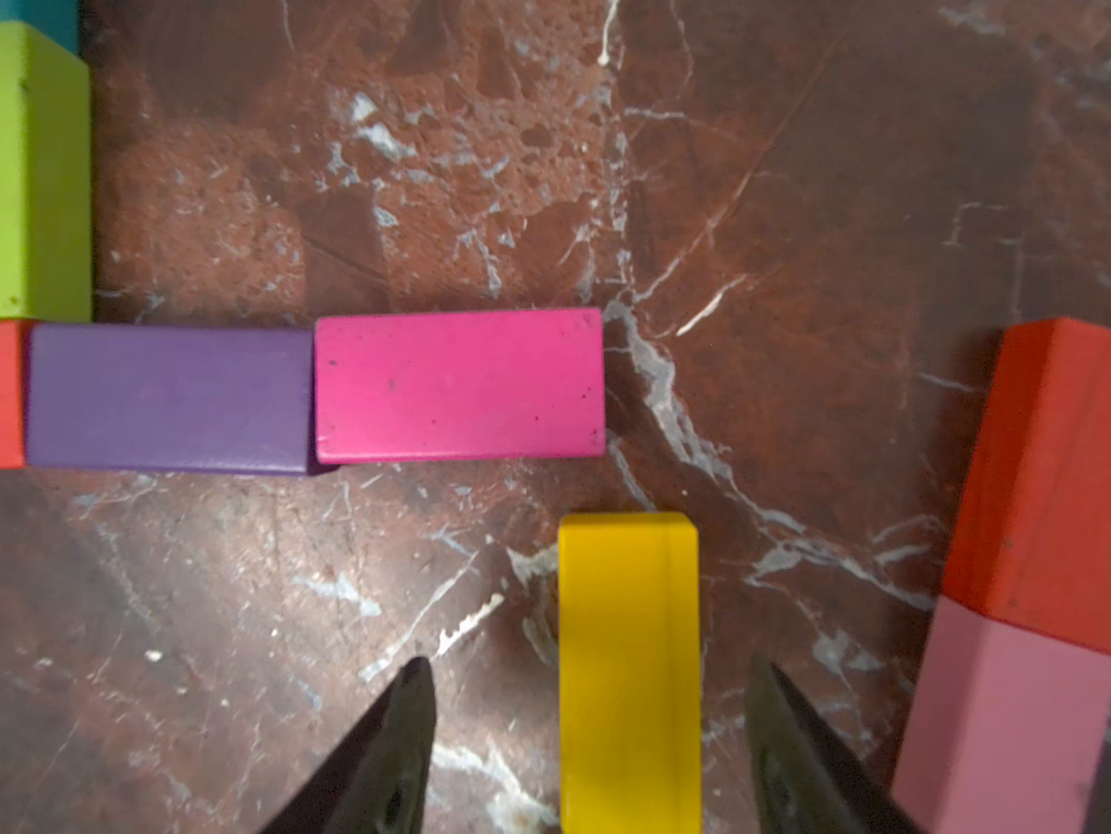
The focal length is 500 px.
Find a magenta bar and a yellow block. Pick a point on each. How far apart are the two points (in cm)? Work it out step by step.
Magenta bar: at (460, 384), depth ~ 10.3 cm
Yellow block: at (628, 714), depth ~ 10.2 cm
Gap across the image ~ 7.2 cm
Depth gap = 10.3 - 10.2 = 0.1 cm
Distance = sqrt(gap across the image**2 + depth gap**2) = sqrt(7.2**2 + 0.1**2) = 7.2 cm
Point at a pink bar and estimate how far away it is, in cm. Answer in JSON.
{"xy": [1006, 730], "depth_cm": 10.0}
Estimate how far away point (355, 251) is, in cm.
11.9
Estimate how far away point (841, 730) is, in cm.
11.5
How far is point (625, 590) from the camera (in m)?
0.103
